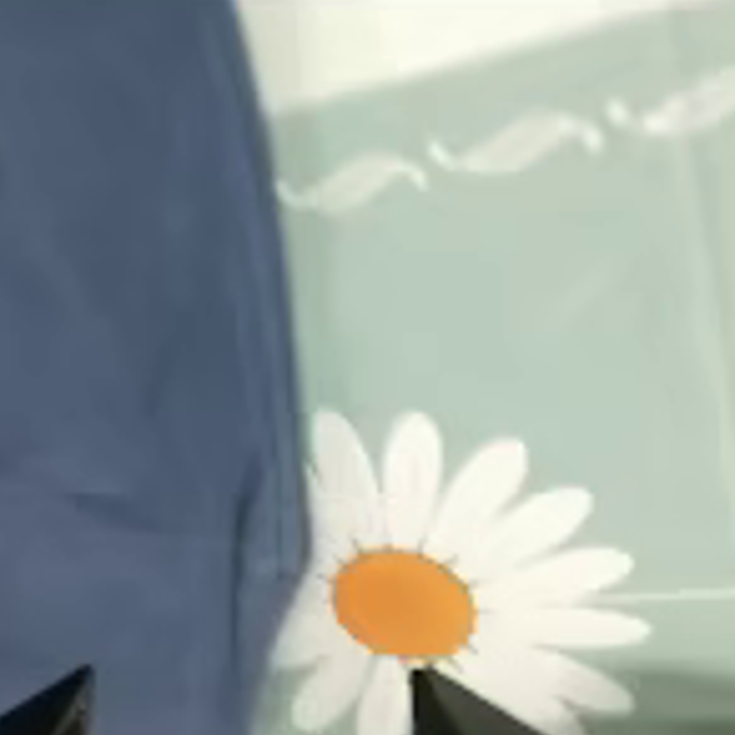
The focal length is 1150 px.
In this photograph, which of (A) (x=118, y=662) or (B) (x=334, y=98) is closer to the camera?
(B) (x=334, y=98)

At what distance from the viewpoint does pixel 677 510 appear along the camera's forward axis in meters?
0.27

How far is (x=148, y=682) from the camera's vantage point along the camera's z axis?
348mm

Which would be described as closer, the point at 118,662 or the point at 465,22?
the point at 465,22

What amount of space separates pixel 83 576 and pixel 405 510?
10.6 centimetres

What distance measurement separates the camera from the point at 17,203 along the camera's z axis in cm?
27.8

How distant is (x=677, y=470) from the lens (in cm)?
26.8

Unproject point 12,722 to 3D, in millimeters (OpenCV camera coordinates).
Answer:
(-51, 51, 159)

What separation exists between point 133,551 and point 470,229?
13.9cm

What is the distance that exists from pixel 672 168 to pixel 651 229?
0.01 metres

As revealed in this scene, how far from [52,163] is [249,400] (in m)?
0.07

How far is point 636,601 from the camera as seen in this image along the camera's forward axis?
0.29 meters

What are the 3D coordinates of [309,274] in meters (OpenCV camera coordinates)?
(-0.013, -0.021, 0.268)

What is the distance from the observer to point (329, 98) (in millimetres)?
249

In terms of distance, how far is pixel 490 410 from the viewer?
0.893ft

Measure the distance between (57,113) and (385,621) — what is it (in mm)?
155

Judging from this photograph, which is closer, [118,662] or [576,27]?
[576,27]

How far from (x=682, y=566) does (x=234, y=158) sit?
0.14 m

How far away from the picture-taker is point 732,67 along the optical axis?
22.9cm

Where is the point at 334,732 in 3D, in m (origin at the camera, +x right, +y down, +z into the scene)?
(-0.009, 0.111, 0.343)

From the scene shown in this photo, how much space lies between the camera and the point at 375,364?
0.27 m
